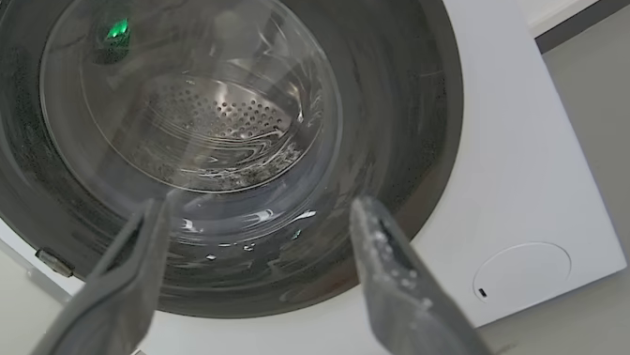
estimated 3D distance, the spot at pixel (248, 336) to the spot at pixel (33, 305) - 1017 mm.
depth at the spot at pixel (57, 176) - 466 mm.
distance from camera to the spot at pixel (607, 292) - 628 mm.
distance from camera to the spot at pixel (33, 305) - 1288 mm.
